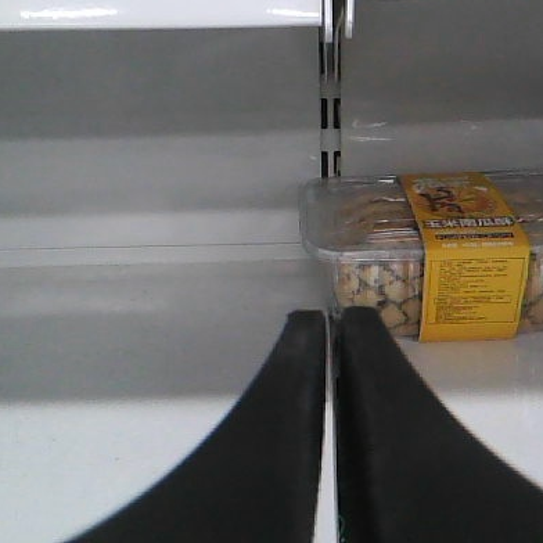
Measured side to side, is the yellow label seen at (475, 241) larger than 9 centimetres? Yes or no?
No

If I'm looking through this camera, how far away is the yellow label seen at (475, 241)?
47.8 centimetres

